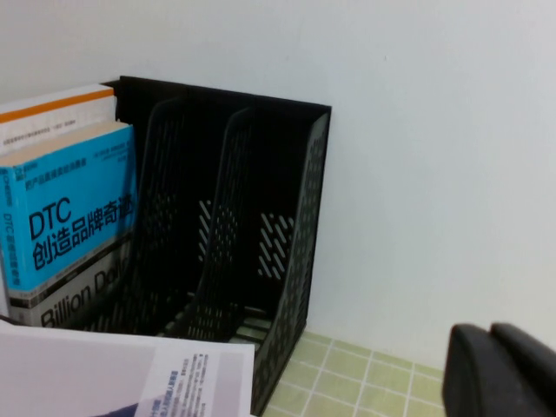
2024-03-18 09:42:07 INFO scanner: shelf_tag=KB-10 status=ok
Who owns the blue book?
Can't tell from the photo.
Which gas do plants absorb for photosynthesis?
Carbon dioxide
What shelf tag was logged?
KB-10
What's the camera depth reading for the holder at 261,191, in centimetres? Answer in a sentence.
Its depth is about 53.5 centimetres.
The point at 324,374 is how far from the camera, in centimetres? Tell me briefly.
About 53.2 centimetres from the camera.
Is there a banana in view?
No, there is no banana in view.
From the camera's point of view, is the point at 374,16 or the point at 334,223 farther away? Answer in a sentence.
The point at 334,223 is further away.
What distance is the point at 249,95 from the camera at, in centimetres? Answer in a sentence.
I'd say 51.2 centimetres.
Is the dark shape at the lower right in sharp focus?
No, it looks blurry.
